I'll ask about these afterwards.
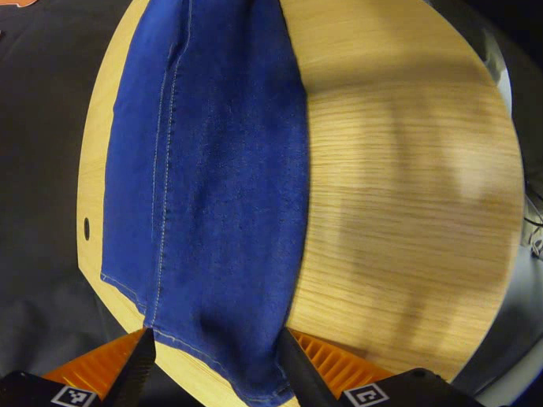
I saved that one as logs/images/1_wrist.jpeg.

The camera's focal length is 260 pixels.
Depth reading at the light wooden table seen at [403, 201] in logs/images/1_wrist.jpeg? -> around 0.110 m
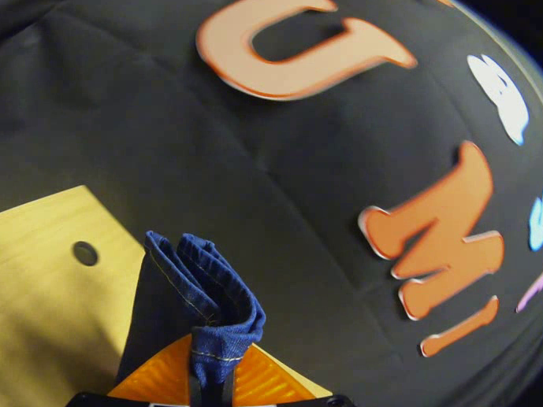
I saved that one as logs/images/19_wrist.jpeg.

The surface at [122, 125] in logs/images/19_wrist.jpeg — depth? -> around 0.416 m
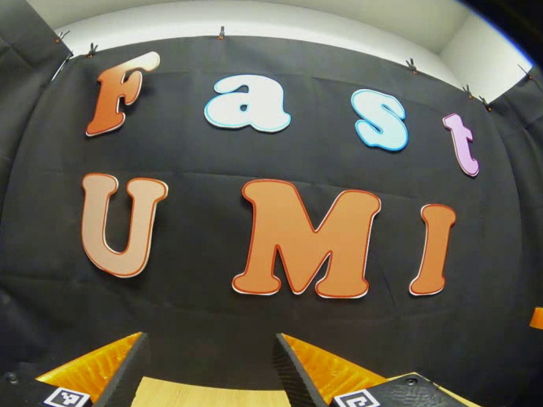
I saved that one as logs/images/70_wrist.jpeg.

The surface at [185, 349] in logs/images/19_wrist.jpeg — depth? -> around 0.099 m
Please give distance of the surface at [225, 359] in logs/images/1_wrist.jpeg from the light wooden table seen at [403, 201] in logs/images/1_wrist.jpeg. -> around 0.171 m
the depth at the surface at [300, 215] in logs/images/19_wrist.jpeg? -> around 0.477 m
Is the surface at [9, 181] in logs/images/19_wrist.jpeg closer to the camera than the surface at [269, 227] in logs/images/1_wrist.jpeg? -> no
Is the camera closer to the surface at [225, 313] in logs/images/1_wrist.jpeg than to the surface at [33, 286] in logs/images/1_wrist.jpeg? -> yes
